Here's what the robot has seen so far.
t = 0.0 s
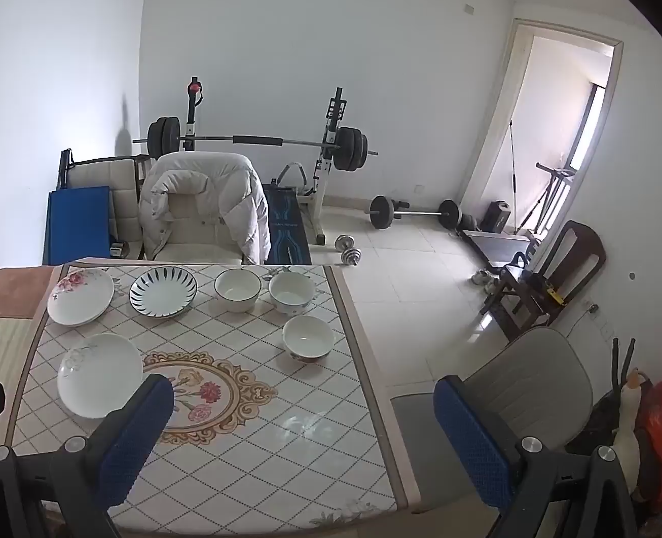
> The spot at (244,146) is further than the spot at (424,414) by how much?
4.2 feet
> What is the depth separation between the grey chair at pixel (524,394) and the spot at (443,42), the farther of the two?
4.0 feet
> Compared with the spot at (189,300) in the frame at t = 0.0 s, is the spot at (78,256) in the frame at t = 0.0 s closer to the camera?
no
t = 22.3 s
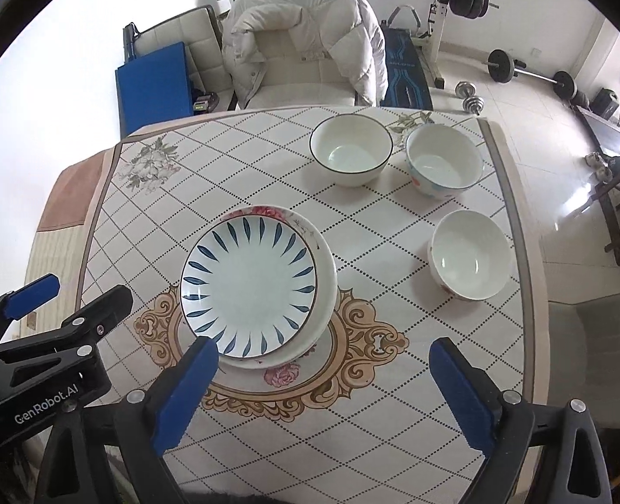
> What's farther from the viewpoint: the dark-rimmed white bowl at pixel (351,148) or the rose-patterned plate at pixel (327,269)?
the dark-rimmed white bowl
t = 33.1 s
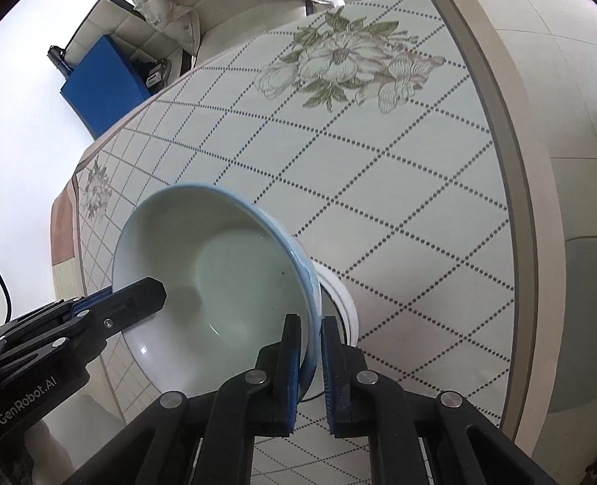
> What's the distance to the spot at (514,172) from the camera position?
0.6 feet
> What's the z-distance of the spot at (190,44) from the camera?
2.3 feet
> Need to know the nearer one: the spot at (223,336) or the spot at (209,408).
the spot at (209,408)
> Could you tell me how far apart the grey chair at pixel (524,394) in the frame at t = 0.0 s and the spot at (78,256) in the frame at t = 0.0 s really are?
5.6 feet
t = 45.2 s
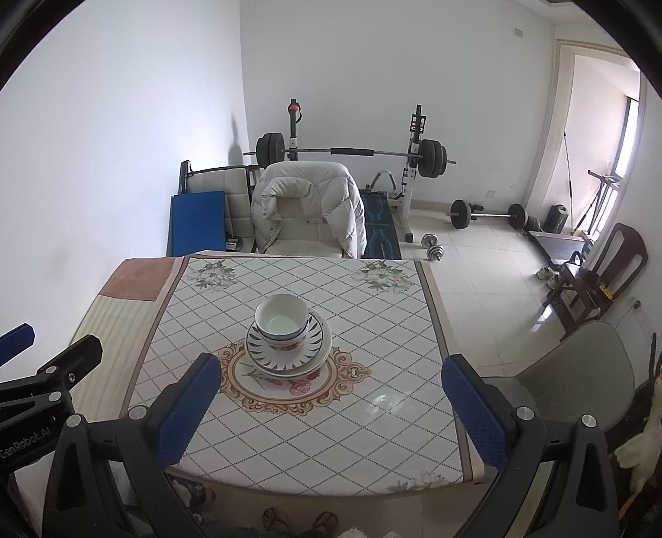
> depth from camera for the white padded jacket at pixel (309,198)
4.2 feet
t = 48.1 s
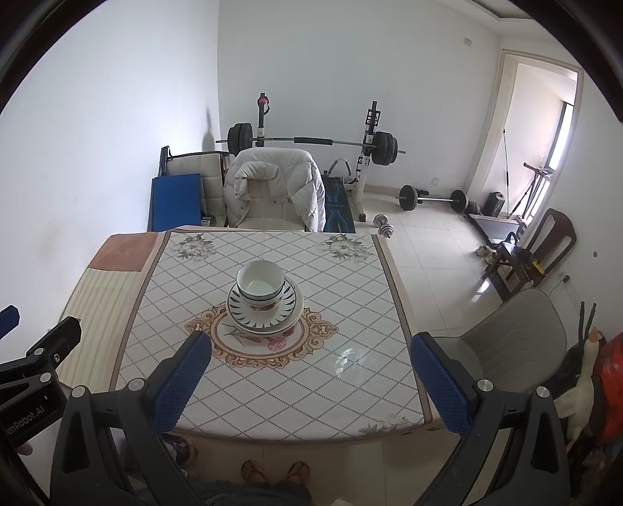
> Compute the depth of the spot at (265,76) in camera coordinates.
5.7 feet
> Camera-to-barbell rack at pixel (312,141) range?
6.2 feet
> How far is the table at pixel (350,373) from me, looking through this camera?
1.7 feet
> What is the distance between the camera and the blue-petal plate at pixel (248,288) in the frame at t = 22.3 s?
1.1 feet
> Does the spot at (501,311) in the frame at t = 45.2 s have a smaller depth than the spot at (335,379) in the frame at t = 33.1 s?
no
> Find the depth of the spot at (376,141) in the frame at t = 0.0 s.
8.2 feet
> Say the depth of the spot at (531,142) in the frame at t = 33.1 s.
0.5 feet
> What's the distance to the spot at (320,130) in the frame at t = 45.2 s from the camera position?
7.1 feet
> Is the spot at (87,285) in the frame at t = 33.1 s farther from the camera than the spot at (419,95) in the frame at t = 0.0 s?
no
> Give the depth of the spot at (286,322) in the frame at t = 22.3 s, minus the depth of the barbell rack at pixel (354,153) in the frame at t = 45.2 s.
-5.3 feet
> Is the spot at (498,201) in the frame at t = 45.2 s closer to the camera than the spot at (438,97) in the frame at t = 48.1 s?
no
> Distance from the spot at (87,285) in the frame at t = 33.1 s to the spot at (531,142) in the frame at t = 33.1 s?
2.6 feet
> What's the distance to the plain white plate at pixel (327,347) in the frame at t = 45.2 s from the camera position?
1.9 feet
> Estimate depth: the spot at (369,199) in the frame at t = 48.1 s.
8.3 feet
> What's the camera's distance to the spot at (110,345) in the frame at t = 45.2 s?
1.9 feet
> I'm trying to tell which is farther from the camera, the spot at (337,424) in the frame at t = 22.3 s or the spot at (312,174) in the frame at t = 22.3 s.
the spot at (312,174) in the frame at t = 22.3 s
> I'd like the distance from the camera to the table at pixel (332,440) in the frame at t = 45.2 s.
1.5 feet
